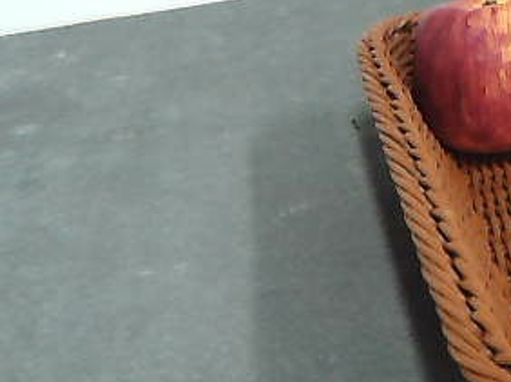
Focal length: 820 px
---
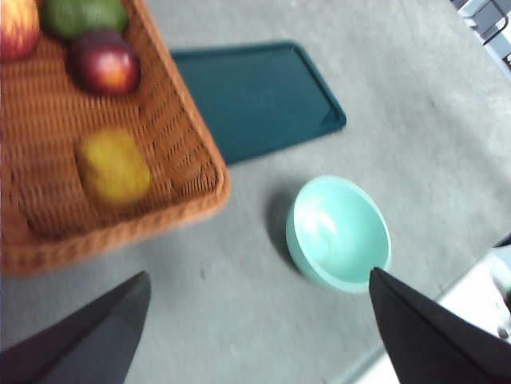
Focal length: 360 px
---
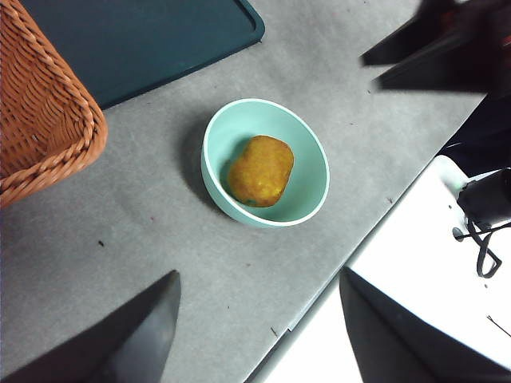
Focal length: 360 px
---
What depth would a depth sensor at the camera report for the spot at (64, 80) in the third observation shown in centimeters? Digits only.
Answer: 24.6
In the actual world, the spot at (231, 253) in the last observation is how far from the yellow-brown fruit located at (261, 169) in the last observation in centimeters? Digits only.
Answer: 7.9
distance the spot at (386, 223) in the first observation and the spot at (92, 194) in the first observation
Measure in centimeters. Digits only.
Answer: 16.2
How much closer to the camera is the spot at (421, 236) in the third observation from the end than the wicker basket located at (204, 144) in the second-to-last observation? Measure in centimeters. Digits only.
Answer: 7.5
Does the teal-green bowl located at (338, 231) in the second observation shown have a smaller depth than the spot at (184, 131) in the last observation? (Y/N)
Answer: N.
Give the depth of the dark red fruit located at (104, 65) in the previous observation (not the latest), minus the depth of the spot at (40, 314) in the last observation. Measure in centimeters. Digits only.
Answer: 9.3
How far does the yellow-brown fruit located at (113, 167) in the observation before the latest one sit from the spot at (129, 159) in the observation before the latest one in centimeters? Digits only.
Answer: 1.6
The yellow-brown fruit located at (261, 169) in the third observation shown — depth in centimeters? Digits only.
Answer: 31.4
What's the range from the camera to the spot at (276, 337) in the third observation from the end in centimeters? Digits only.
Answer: 32.1
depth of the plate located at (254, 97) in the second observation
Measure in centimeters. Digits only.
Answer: 48.4
